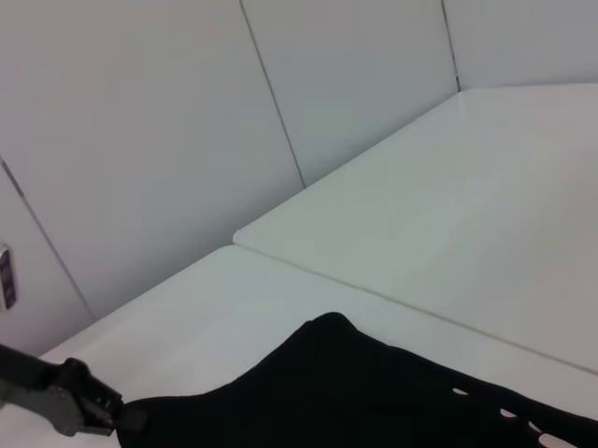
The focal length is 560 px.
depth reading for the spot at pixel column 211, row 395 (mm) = 528
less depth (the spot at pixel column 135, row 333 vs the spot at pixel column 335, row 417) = spot at pixel column 335, row 417
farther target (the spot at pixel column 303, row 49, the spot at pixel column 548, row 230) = spot at pixel column 303, row 49
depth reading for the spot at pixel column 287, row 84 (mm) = 919
